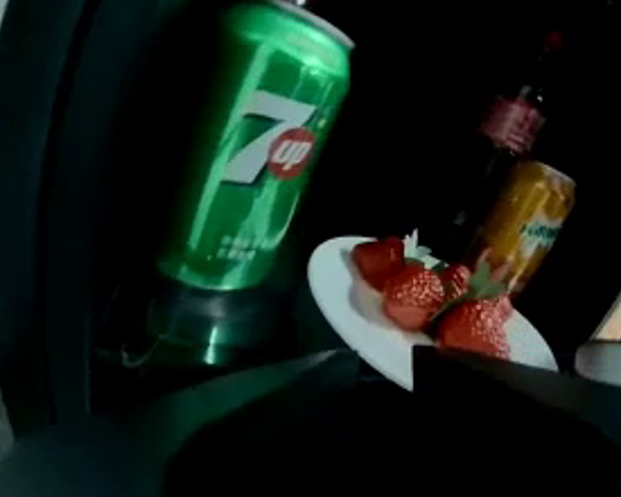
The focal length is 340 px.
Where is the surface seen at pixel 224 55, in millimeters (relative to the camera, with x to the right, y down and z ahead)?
(-31, -62, 102)

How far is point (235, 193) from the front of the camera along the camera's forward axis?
0.126 metres

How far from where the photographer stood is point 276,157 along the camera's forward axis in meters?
0.123

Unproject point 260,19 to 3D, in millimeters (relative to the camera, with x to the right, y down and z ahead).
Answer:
(-19, -75, 98)

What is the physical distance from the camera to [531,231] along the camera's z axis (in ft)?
0.761

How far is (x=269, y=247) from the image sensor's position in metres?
0.146

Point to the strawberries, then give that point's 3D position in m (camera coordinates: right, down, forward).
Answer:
(430, 303), at (0.058, 0.029, 0.163)

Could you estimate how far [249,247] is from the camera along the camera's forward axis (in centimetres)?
14.0

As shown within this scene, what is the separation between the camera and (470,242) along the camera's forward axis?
10.61 inches

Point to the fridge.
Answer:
[77, 269]

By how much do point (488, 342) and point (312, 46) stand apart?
155 mm

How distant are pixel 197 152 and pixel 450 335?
0.139 metres

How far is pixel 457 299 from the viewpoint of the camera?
0.170 metres

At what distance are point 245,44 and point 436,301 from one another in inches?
5.60

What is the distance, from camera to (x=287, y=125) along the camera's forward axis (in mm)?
117

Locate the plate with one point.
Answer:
(362, 312)
